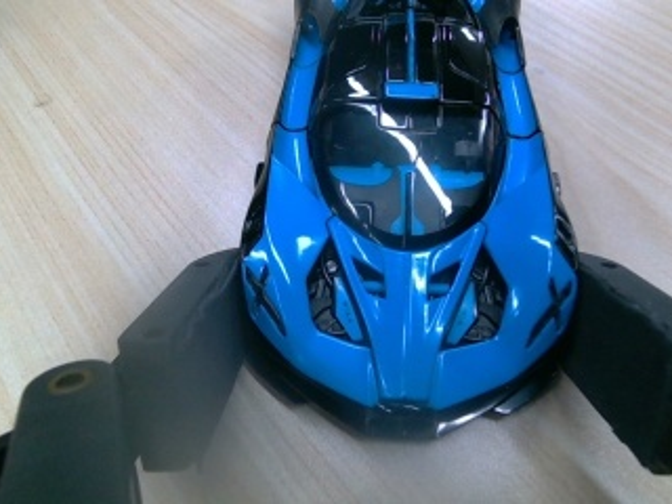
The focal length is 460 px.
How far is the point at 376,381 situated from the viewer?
73mm

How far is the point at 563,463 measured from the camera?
0.09 metres

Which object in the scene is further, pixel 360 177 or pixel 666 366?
pixel 360 177

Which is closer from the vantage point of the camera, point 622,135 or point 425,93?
point 425,93

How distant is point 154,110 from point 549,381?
0.439 ft

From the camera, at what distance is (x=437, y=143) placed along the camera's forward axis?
0.279 ft

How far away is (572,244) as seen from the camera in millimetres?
80

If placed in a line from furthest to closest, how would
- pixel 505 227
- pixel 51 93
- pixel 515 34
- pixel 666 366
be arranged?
pixel 51 93
pixel 515 34
pixel 505 227
pixel 666 366

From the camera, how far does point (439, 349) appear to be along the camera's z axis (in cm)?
7.4

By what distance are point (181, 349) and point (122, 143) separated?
97mm

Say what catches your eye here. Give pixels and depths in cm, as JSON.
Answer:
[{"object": "car", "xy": [408, 211], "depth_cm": 8.2}]

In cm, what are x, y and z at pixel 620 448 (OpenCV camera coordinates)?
(5.8, 4.0, 9.0)

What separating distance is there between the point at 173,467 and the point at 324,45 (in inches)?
3.41

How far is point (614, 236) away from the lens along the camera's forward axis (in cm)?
11.4

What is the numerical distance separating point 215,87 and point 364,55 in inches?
2.91

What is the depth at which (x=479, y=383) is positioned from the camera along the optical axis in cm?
7.3

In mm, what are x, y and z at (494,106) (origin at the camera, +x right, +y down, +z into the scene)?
(31, -29, 89)

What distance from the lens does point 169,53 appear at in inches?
6.27
